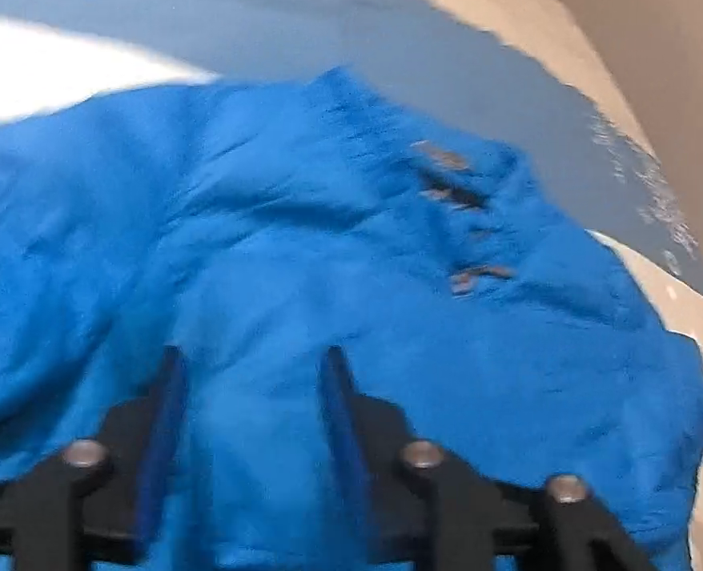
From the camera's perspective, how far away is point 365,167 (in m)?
0.270

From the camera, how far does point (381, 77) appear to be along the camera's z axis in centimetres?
37.4

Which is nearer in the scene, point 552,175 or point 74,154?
point 74,154

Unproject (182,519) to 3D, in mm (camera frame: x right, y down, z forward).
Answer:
(-54, 82, 149)

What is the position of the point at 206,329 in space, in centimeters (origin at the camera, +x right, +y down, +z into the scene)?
(-5.7, 1.8, 19.0)

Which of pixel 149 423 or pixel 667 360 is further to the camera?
pixel 667 360

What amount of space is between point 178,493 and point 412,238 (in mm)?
179

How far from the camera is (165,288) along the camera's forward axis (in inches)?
7.42

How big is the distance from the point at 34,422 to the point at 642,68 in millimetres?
1686

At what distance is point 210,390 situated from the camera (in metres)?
0.176

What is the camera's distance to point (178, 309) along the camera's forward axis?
0.188 meters

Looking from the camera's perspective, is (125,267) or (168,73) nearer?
(125,267)

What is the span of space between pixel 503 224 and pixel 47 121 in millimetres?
281

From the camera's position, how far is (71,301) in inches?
6.22

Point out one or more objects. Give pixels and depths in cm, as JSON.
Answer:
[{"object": "blue padded jacket", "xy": [252, 263], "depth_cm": 21.4}]

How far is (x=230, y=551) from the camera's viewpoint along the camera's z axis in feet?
0.475

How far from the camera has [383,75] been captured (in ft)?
1.237

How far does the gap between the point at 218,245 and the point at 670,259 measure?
1.772 feet
